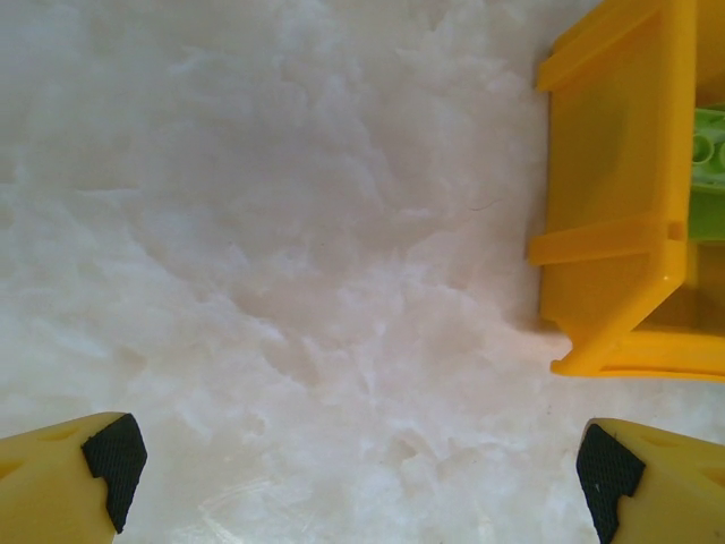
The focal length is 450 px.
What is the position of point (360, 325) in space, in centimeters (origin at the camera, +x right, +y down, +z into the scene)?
(0.3, 2.2, 19.9)

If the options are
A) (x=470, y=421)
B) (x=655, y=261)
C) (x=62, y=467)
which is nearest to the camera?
(x=62, y=467)

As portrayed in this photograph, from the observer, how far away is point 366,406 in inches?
7.75

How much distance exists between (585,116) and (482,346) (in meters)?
0.116

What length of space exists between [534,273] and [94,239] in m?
0.199

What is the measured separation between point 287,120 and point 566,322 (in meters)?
0.154

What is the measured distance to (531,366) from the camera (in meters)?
0.219

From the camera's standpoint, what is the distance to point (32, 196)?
16.9 cm

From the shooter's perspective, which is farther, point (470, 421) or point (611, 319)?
point (470, 421)

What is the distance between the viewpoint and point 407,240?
207mm

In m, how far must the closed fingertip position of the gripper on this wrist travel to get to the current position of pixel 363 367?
0.104

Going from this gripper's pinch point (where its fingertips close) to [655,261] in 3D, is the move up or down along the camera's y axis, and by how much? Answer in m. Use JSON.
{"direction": "up", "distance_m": 0.039}

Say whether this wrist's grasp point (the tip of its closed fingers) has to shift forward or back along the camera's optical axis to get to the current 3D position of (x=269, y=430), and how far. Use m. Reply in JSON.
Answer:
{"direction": "forward", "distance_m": 0.092}

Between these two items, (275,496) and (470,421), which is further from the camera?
(470,421)

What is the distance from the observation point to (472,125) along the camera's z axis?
0.220 m

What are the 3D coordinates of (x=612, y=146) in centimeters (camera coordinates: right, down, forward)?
(10.6, -5.3, 18.1)

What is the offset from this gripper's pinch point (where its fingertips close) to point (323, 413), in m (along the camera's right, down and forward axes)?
(-0.014, 0.025, 0.098)

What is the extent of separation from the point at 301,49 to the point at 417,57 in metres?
0.056

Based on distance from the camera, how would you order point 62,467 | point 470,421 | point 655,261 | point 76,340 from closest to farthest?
1. point 62,467
2. point 655,261
3. point 76,340
4. point 470,421

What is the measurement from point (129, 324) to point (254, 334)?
4.9cm

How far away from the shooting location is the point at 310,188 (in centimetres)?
19.7

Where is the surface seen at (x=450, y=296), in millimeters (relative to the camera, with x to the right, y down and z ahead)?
(45, 10, 210)

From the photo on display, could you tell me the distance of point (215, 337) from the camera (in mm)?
183

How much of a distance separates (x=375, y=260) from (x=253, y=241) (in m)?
0.055

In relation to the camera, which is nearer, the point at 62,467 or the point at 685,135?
the point at 62,467

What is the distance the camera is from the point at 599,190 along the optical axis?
0.187 meters

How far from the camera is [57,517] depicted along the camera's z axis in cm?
7.0
